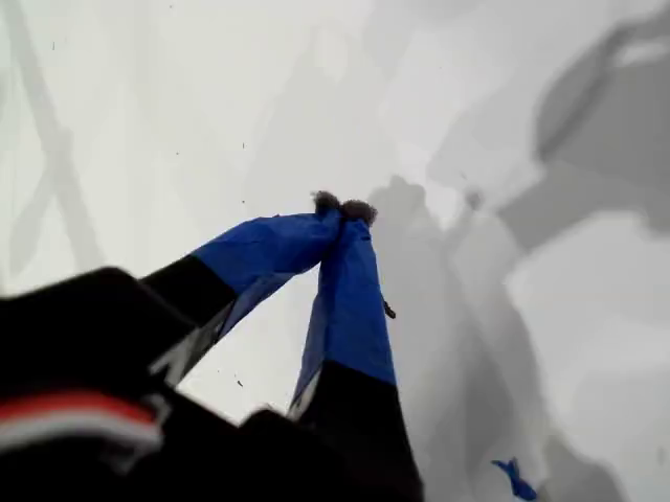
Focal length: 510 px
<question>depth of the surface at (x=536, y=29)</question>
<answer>148 mm</answer>
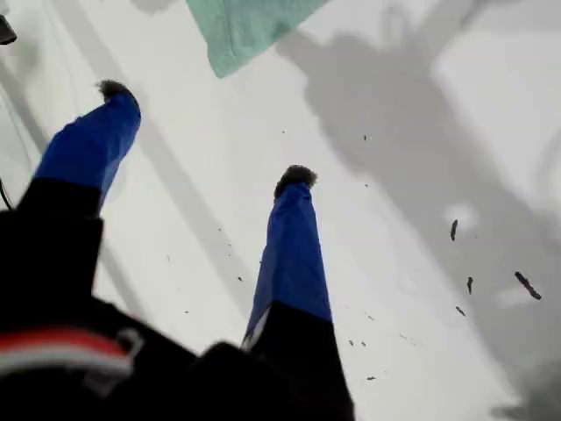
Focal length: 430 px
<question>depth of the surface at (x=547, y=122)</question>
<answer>174 mm</answer>
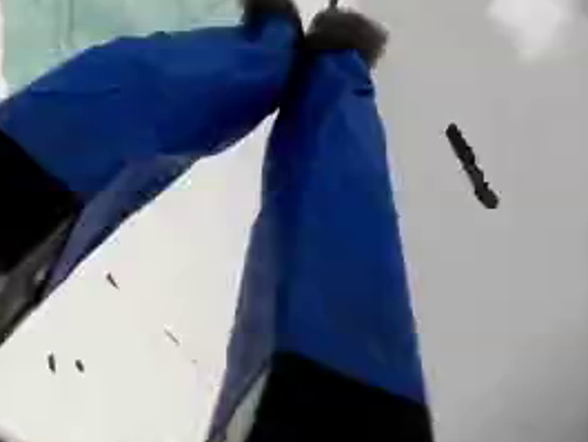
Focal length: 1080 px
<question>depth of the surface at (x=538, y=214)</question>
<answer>175 mm</answer>
